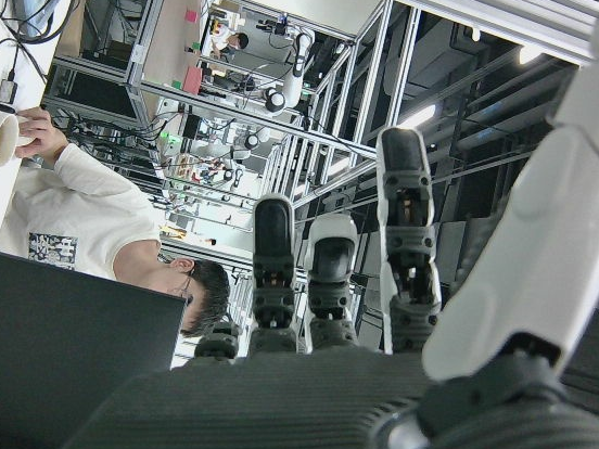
Question: For this image, determine the depth of pixel 403,273. (Unit: centimeters) No need to be exact. Write numbers in words.
Answer: eighteen centimetres

Question: Is pixel 390,174 in excess of 30 centimetres from the lens? Answer yes or no.
Answer: no

Question: What is the depth value of pixel 49,129 in centimeters? No need to be exact. Write numbers in words.
Answer: one hundred five centimetres

Question: Say which is nearer to the lens: pixel 572,336 or pixel 160,280.
Answer: pixel 572,336

